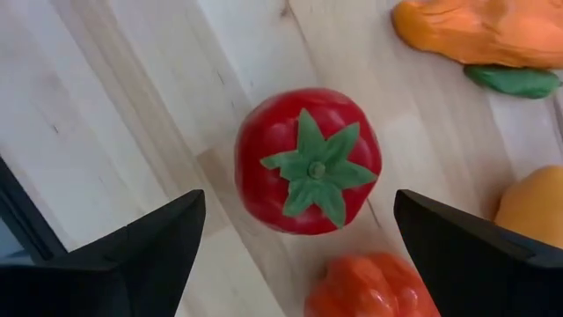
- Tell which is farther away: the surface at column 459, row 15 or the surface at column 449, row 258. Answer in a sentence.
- Seen from the camera, of the surface at column 459, row 15 and the surface at column 449, row 258 the further one is the surface at column 459, row 15.
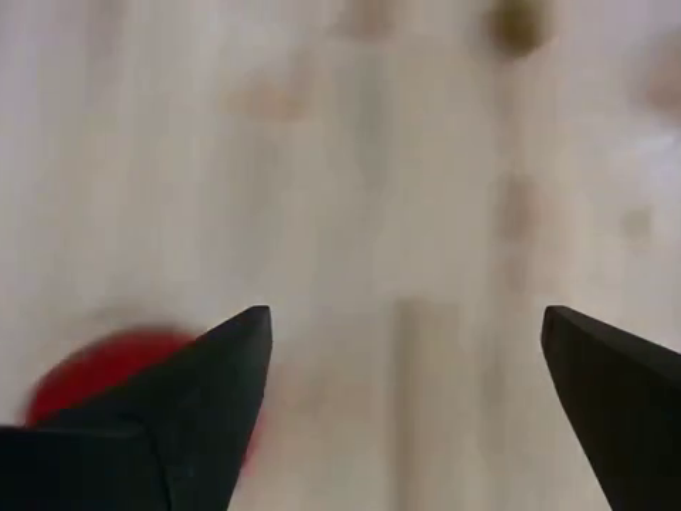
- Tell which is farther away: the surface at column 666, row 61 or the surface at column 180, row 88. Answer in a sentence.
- Seen from the camera, of the surface at column 666, row 61 and the surface at column 180, row 88 the further one is the surface at column 666, row 61.
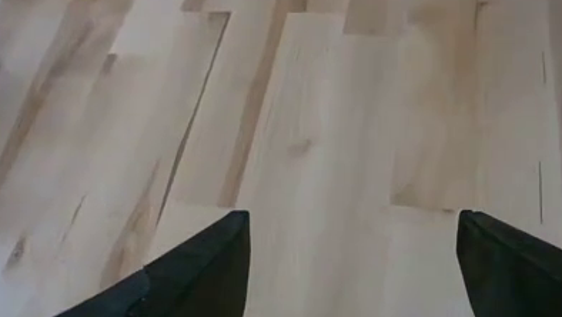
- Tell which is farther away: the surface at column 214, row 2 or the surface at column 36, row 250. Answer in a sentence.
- Seen from the camera, of the surface at column 214, row 2 and the surface at column 36, row 250 the further one is the surface at column 214, row 2.
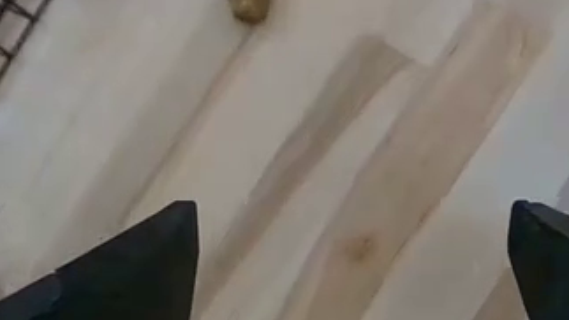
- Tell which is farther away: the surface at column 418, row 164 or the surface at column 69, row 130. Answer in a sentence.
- Seen from the camera, of the surface at column 418, row 164 and the surface at column 69, row 130 the further one is the surface at column 69, row 130.
